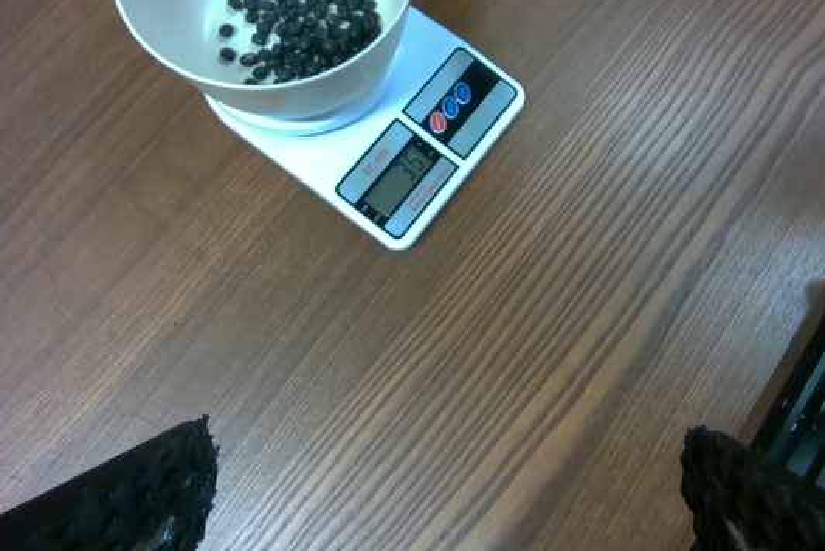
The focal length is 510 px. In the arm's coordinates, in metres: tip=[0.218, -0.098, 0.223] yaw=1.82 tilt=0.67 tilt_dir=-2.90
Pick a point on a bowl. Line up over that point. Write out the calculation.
Bowl: at (174, 20)
Spot straight below the gripper: (456, 403)
Offset right in the picture ≈ -0.177 m
Offset up in the picture ≈ 0.227 m
Picture right, in the arm's axes = (cos(yaw), sin(yaw)) = (cos(1.82), sin(1.82)) = (-0.247, 0.969)
Picture up, in the arm's axes = (-sin(yaw), cos(yaw)) = (-0.969, -0.247)
Move = offset right · picture right + offset up · picture up = -0.177 · (-0.247, 0.969) + 0.227 · (-0.969, -0.247) = (-0.176, -0.228) m
Target = tip + move = (0.218, -0.098) + (-0.176, -0.228) = (0.042, -0.326) m
Distance to move = √((-0.176)² + (-0.228)²) = 0.288 m
Lined up before moving (within 0.02 m)? 0.288 ≥ 0.02, so no
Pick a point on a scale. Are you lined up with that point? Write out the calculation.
Scale: at (385, 154)
Spot straight below the gripper: (456, 403)
Offset right in the picture ≈ -0.050 m
Offset up in the picture ≈ 0.161 m
Picture right, in the arm's axes = (cos(yaw), sin(yaw)) = (cos(1.82), sin(1.82)) = (-0.247, 0.969)
Picture up, in the arm's axes = (-sin(yaw), cos(yaw)) = (-0.969, -0.247)
Move = offset right · picture right + offset up · picture up = -0.050 · (-0.247, 0.969) + 0.161 · (-0.969, -0.247) = (-0.144, -0.088) m
Target = tip + move = (0.218, -0.098) + (-0.144, -0.088) = (0.074, -0.186) m
Distance to move = √((-0.144)² + (-0.088)²) = 0.169 m
Lined up (within 0.02 m)? 0.169 ≥ 0.02, so no
